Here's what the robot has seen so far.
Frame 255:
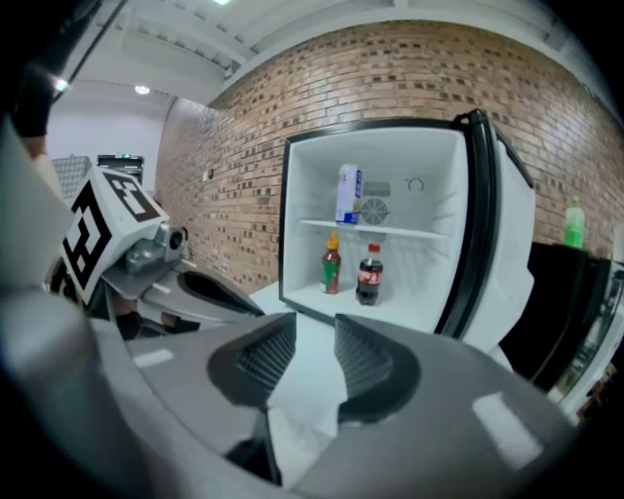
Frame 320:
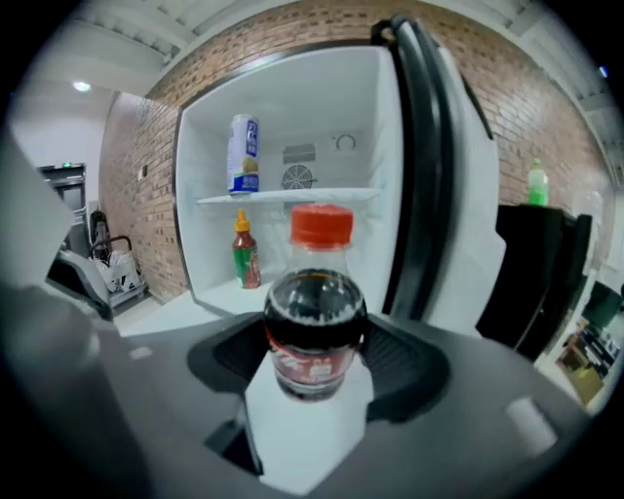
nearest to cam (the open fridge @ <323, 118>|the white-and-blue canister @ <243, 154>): The white-and-blue canister.
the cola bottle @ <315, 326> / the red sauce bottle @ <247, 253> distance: 0.279 m.
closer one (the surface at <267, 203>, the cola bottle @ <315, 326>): The cola bottle @ <315, 326>.
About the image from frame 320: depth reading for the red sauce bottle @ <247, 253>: 0.299 m.
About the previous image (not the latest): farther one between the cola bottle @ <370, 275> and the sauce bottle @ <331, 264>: The sauce bottle.
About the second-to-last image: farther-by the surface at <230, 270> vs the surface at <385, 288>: 0.815 m.
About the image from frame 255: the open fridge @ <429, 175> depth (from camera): 0.343 m.
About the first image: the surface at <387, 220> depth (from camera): 0.432 m.
